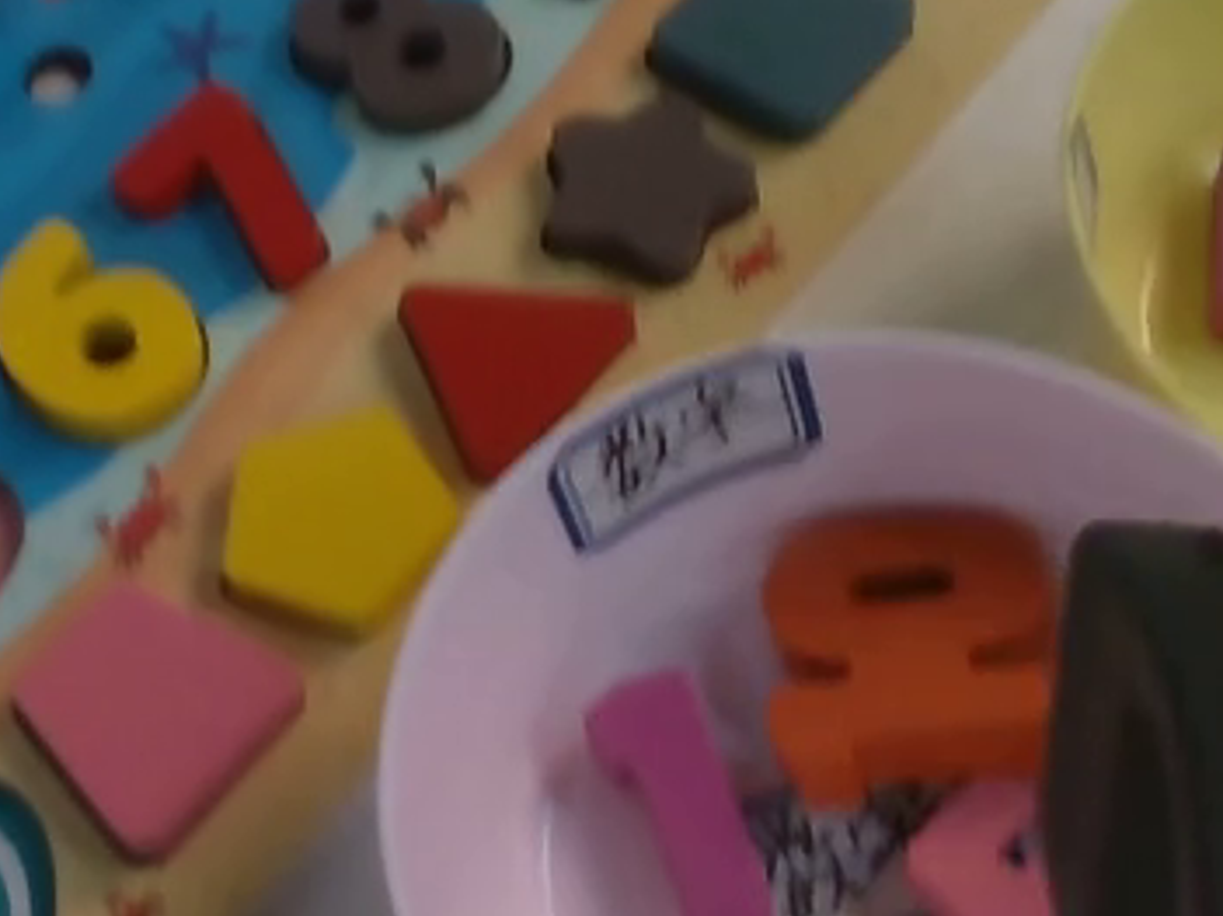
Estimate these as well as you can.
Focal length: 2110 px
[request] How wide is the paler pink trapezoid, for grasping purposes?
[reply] Around 3.0 centimeters
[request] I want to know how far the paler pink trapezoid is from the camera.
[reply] Around 29.3 centimeters
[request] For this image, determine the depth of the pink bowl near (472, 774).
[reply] Around 26.5 centimeters
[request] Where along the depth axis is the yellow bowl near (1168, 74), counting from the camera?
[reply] Around 31.2 centimeters
